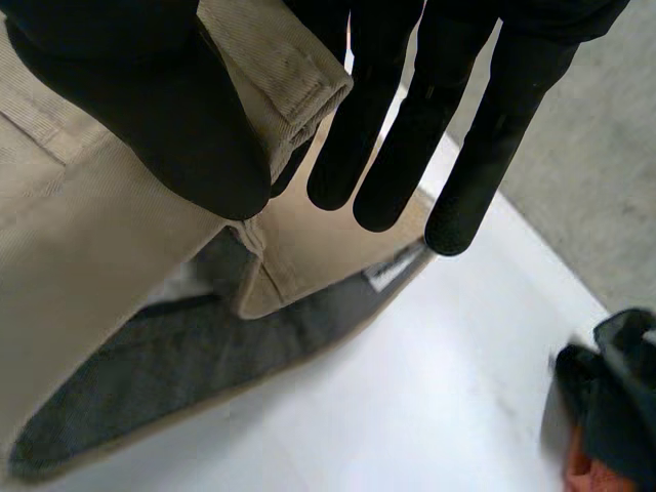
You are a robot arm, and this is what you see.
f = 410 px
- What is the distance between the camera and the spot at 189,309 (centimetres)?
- About 19.0 cm from the camera.
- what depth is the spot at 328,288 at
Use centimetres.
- It's about 24.8 cm away.
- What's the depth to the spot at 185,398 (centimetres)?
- 16.5 cm or so.
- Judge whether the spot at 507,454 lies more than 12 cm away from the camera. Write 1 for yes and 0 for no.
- 1
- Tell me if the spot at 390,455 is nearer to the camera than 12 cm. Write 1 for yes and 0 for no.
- 0
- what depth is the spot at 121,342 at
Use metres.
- Maybe 0.165 m.
